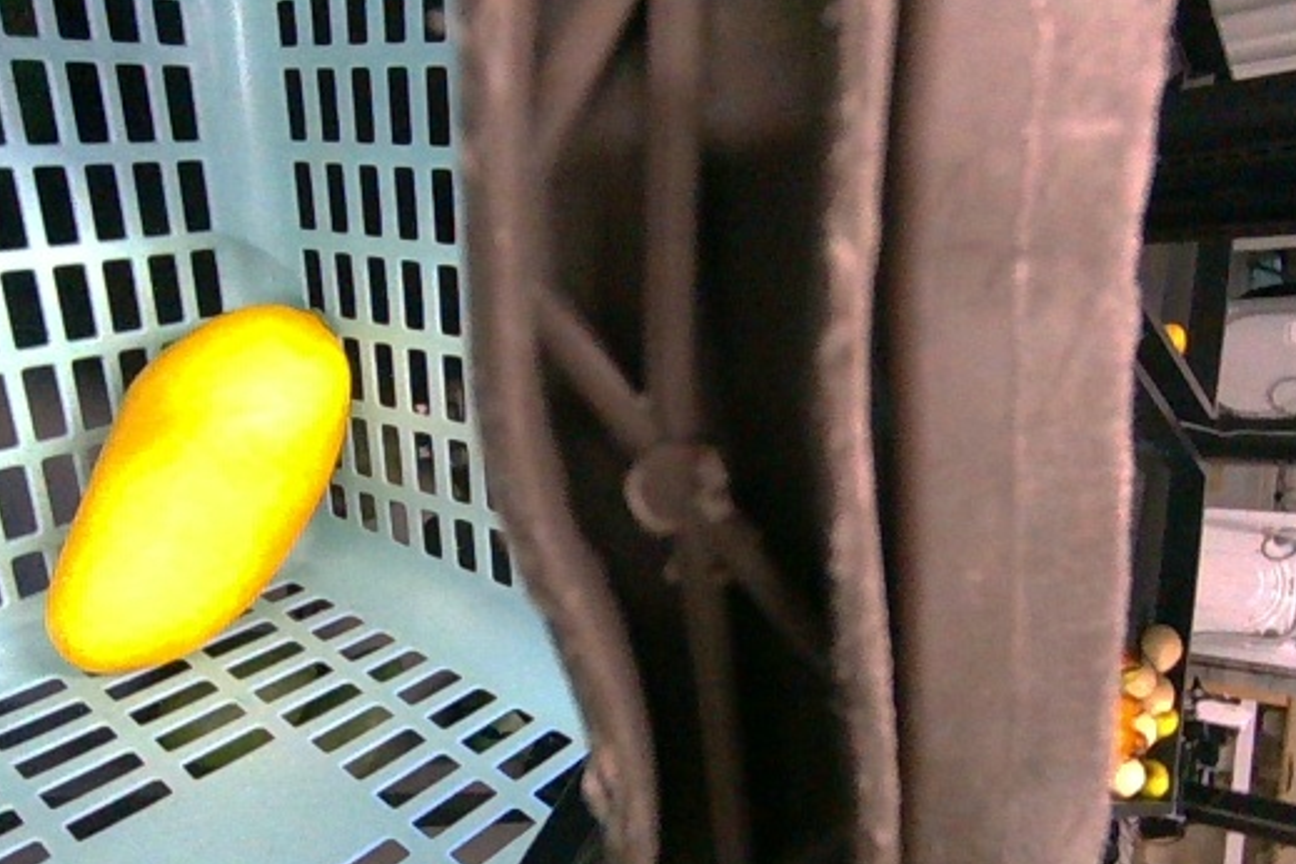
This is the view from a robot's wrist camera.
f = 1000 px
I'm about to grab the mango. How wide is it (centimetres)? Roughly is fine.
My estimate is 6 centimeters.
The length of the mango is what (centimetres)? Roughly is fine.
12 centimeters.
What's the distance to the mango from the camera position (centimetres)? Roughly is fine.
Roughly 27 centimeters.
